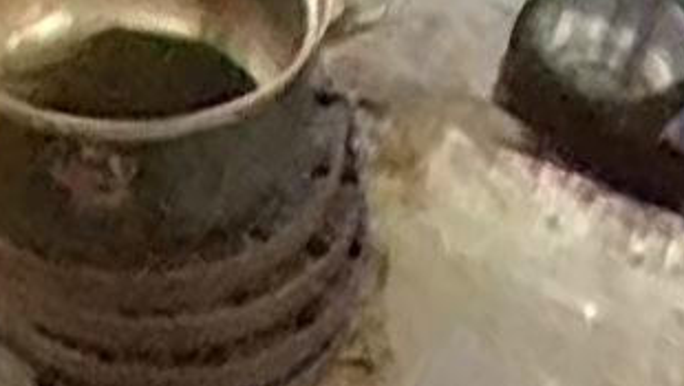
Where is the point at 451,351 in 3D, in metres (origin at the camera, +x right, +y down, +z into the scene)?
(0.078, 0.113, 1.178)

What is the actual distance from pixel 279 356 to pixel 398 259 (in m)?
0.165

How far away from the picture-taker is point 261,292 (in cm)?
107.6

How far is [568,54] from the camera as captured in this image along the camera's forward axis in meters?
1.389

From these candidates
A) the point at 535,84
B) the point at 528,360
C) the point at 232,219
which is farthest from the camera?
the point at 535,84

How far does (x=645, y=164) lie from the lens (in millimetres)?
1354

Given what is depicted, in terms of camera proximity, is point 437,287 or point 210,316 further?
point 437,287

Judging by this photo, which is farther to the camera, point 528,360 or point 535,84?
point 535,84

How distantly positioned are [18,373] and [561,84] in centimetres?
52.2

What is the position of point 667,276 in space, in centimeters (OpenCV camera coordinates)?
(23.9, 6.2, 122.0)

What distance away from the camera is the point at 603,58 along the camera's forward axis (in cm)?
146.2

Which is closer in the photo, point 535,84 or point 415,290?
point 415,290

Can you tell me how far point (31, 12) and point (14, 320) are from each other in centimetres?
20.5

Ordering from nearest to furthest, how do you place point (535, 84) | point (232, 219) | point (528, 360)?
point (232, 219) < point (528, 360) < point (535, 84)

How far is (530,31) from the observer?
53.45 inches

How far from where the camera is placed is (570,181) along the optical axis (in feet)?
4.049

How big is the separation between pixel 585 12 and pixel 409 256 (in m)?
0.346

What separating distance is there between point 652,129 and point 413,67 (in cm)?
21.9

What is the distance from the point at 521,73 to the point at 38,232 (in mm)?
532

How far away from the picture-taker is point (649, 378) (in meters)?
1.189

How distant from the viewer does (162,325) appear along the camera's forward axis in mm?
1029

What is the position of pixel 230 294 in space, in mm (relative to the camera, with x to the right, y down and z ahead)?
(-71, 65, 1059)

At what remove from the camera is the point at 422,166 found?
1.270 m
